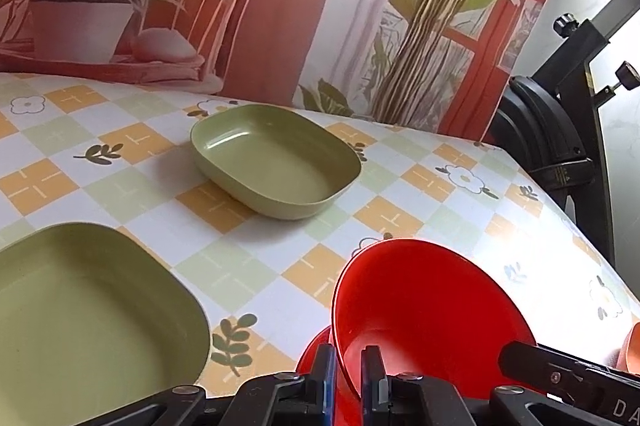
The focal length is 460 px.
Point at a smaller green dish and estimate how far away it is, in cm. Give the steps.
Pixel: (273, 158)
Edge pixels: (208, 117), (334, 199)
Apparent size = √((334 - 208)² + (199 - 117)²) = 150 px
Physical size ≈ 14.2 cm
Depth = focal length · physical size / apparent size = 460 · 14.2 / 150 = 43.5 cm
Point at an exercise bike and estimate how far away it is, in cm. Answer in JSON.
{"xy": [546, 117], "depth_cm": 81.9}
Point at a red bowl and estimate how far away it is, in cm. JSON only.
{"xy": [437, 317], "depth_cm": 22.2}
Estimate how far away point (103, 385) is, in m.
0.22
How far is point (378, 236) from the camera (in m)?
0.41
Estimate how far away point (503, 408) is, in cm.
8.6
